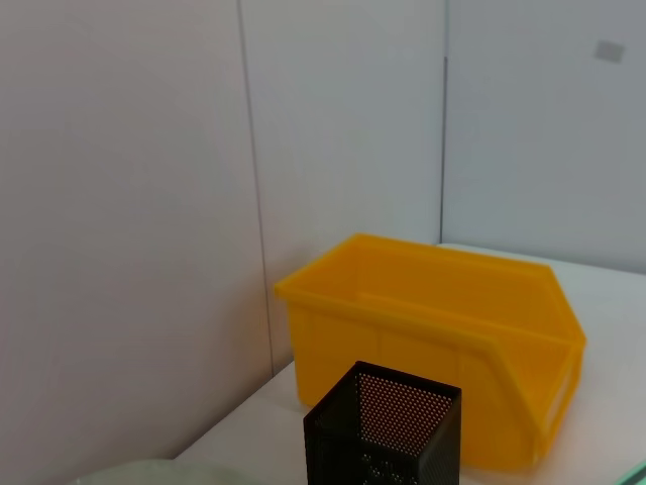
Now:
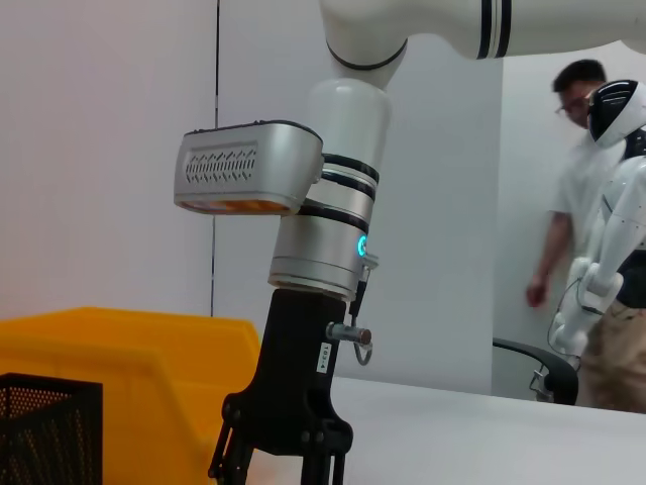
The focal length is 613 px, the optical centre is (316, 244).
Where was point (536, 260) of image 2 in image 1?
out of view
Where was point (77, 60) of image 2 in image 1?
out of view
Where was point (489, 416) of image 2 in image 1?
out of view
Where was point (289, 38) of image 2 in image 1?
out of view
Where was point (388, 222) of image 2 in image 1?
out of view
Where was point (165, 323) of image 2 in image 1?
[451, 260]
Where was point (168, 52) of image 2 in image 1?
out of view
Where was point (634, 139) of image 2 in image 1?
out of view
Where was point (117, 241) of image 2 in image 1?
[370, 145]
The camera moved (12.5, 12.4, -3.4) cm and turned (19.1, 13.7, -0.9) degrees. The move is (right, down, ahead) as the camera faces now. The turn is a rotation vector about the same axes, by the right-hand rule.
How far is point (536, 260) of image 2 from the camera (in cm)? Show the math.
In image 1: out of view, so can't triangulate
Depth by eye ≈ 238.7 cm
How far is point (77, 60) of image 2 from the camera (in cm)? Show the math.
In image 1: out of view, so can't triangulate
Depth by eye ≈ 64.7 cm
